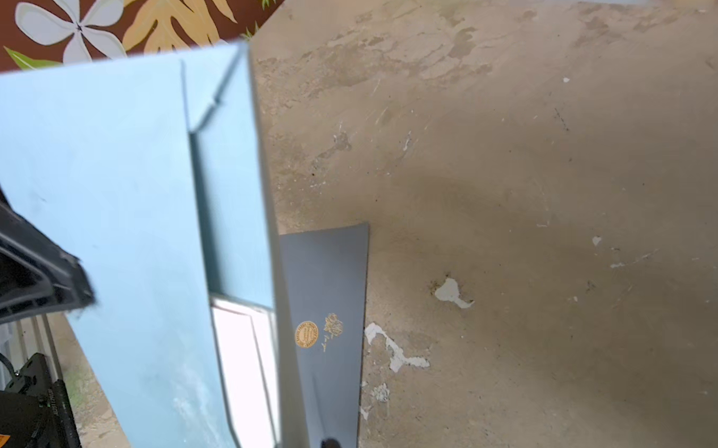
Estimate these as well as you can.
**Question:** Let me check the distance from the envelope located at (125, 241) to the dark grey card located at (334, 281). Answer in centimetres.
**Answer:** That's roughly 26.6 cm.

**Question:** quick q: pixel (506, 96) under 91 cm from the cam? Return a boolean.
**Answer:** true

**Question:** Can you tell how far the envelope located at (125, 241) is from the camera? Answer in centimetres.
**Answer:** Roughly 10.1 cm from the viewpoint.

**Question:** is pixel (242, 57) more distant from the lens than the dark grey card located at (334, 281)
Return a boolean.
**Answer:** false

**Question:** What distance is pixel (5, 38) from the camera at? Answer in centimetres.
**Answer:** Somewhere near 45.0 cm.

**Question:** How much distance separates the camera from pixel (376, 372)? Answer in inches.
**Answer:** Depth: 11.9 in.

